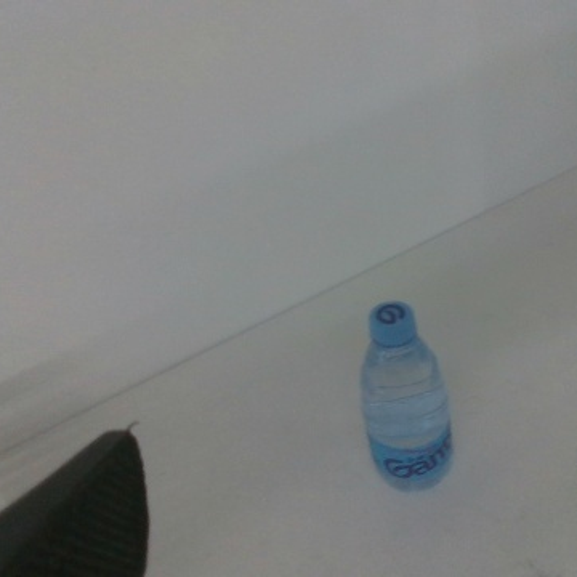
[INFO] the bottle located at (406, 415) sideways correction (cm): right by 3.8
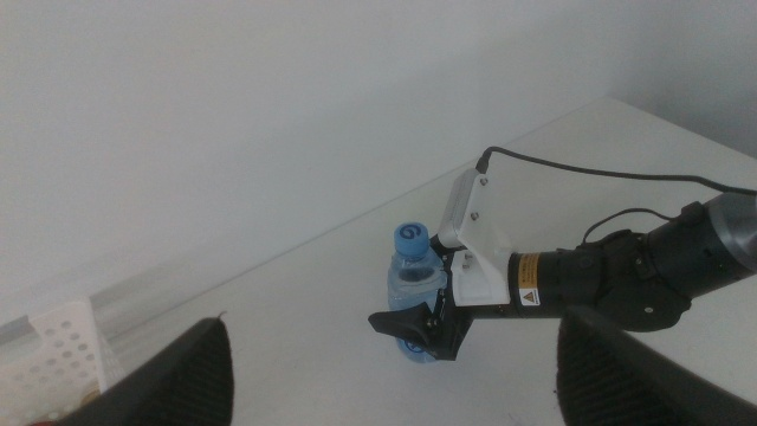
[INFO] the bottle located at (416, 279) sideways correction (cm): right by 3.1
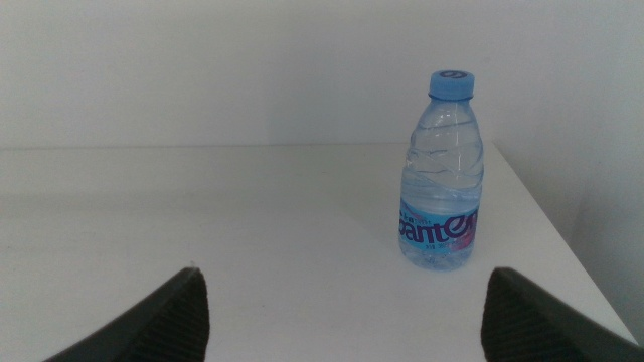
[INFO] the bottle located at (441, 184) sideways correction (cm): right by 8.9
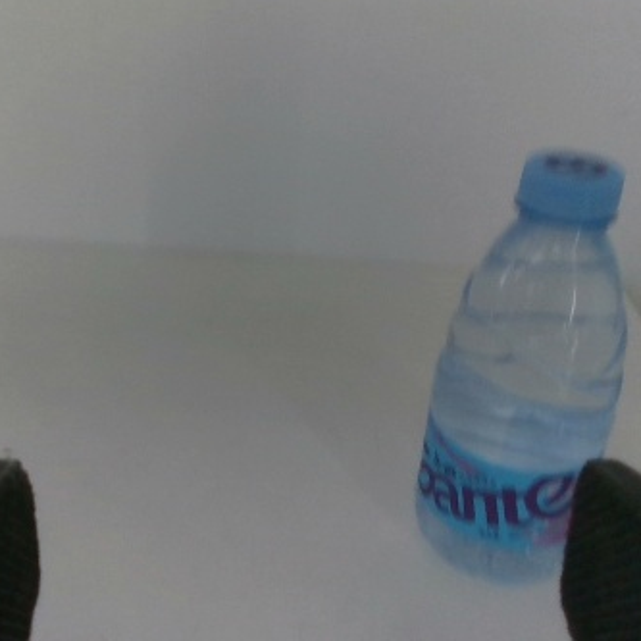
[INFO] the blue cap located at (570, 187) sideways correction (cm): right by 9.4
